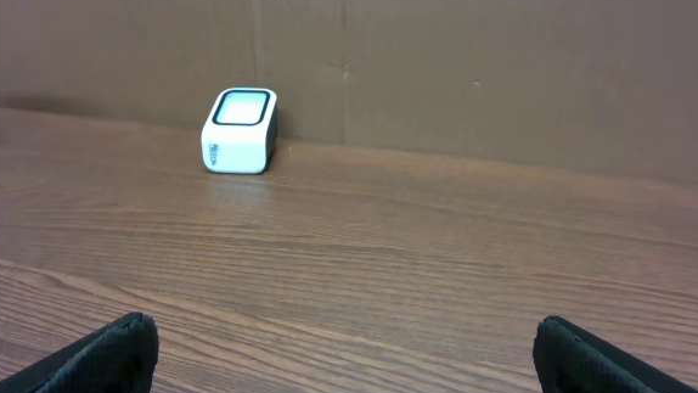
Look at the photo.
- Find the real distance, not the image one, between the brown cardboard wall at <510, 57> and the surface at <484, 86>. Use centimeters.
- 4.9 cm.
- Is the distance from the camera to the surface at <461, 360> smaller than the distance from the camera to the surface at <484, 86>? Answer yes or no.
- Yes.
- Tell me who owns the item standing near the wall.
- I can't tell from the photo who owns it.
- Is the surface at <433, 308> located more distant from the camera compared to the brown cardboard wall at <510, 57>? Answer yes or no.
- No.
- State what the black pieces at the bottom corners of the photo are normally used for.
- Gripping and holding objects
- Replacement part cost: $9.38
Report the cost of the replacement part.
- $9.38
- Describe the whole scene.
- A small white block-shaped object with a dark-outlined square on top sits on a brown wood-grain surface, near a plain brown wall. Two black gripper fingers reach in from the bottom left and bottom right corners. The rest of the surface is empty.
